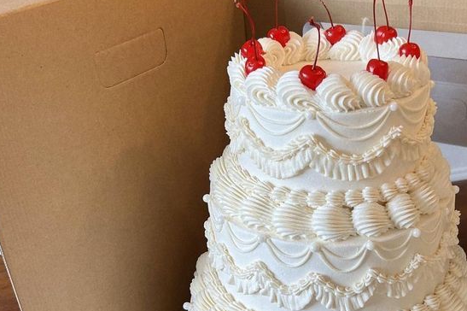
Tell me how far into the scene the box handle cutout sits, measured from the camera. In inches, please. 35.3 in
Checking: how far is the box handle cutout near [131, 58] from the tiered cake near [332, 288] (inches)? 10.6 in
